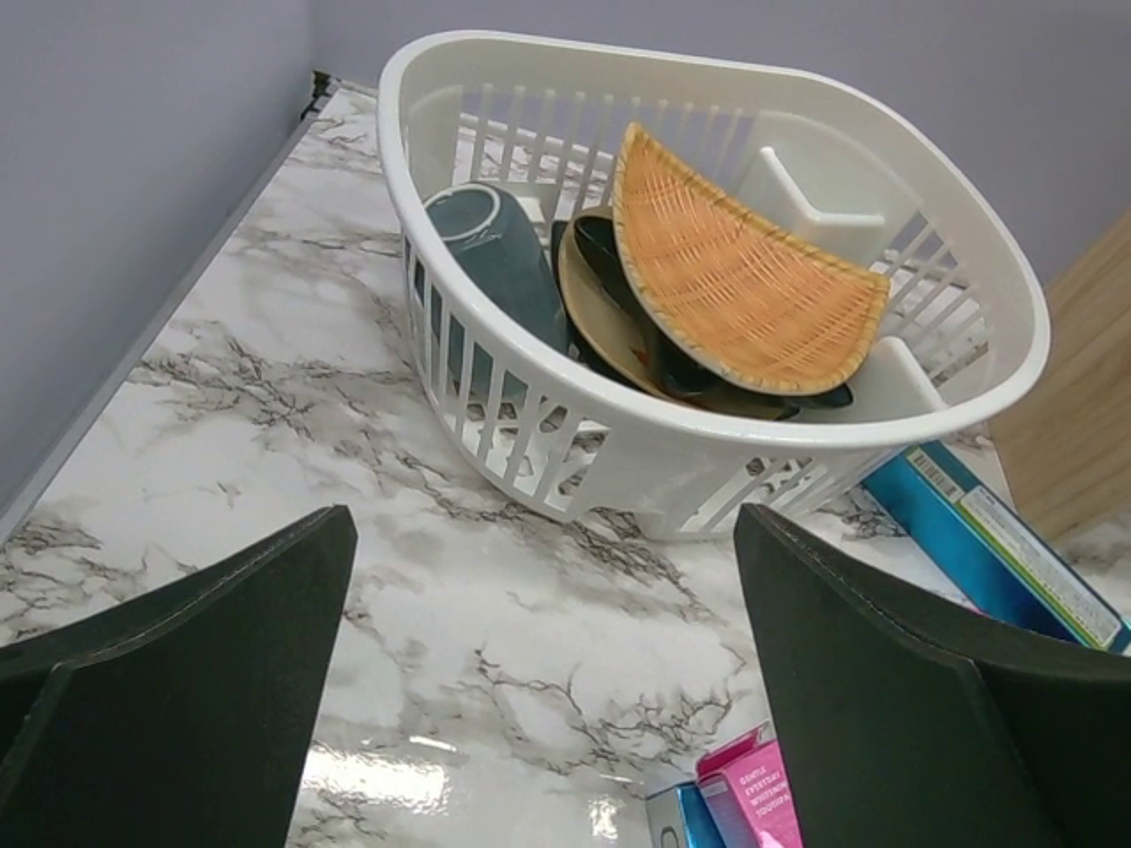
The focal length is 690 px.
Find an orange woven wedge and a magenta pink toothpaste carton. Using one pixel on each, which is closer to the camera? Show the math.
Orange woven wedge: pixel (764, 308), depth ≈ 49.9 cm
Magenta pink toothpaste carton: pixel (744, 785), depth ≈ 29.1 cm
Compare the depths: 29.1 < 49.9
Closer to the camera: magenta pink toothpaste carton
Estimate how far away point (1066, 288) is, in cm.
54.4
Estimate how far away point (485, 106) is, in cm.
46.3
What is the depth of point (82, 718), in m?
0.067
